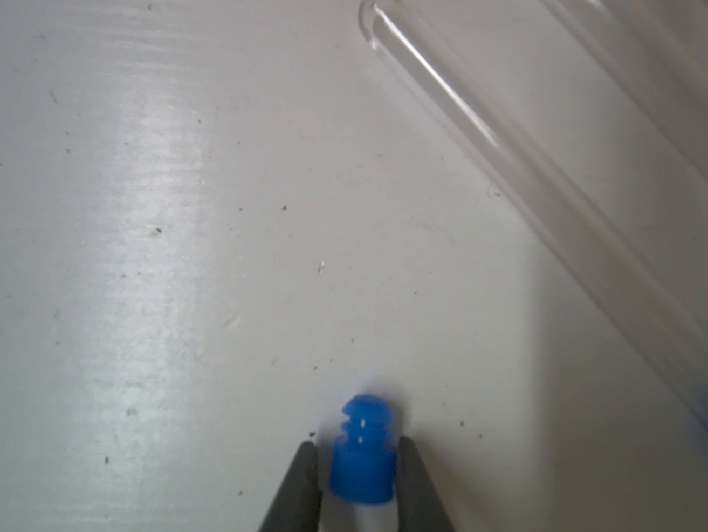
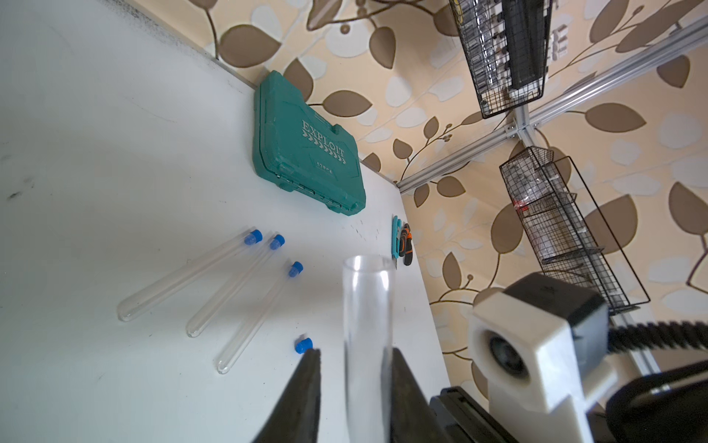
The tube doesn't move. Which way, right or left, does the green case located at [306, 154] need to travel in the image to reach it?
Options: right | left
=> left
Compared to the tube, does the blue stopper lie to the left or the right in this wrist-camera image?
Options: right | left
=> right
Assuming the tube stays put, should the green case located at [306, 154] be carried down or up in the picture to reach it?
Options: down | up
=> down
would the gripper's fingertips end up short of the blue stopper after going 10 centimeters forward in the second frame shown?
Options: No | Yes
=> Yes
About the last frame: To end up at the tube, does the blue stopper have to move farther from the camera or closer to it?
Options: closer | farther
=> closer
